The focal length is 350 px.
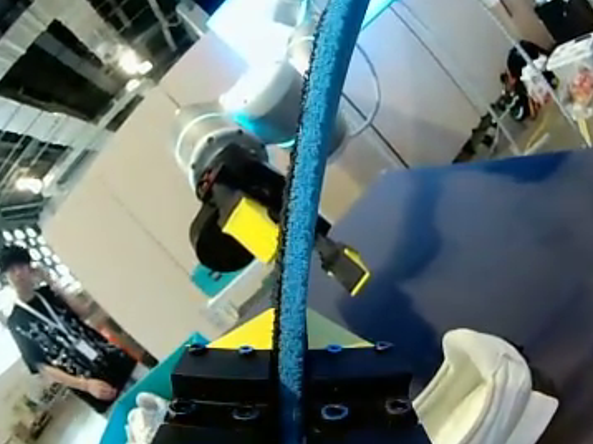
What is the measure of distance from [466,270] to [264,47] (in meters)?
1.56

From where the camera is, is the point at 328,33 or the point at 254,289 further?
the point at 254,289

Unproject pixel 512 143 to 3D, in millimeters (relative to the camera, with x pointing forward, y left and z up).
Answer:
(1970, -1443, 479)

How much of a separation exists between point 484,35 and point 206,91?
2210mm

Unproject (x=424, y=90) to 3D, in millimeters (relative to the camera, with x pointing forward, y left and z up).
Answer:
(2281, -936, 928)

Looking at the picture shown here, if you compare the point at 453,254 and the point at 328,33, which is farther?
the point at 453,254

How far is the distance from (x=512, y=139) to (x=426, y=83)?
2.457 ft

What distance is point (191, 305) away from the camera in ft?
7.90

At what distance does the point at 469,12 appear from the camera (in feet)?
7.18

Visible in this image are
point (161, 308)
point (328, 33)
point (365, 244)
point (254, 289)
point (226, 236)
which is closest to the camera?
point (328, 33)

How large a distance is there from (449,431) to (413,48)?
252.9 centimetres

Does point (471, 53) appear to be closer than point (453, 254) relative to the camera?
No

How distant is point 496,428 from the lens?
188 mm

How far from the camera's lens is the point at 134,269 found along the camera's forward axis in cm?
232.3

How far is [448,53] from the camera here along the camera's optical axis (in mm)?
2228

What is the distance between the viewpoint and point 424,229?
0.62 metres

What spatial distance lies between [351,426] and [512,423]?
0.23 metres

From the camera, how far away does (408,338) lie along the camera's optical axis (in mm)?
440

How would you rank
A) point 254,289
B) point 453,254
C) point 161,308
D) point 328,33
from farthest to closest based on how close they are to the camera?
point 161,308
point 254,289
point 453,254
point 328,33

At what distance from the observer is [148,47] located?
5.61 m

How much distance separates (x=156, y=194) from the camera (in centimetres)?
219.4

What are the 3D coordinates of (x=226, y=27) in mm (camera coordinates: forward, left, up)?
(1606, 372, 1011)

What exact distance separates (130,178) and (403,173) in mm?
1877
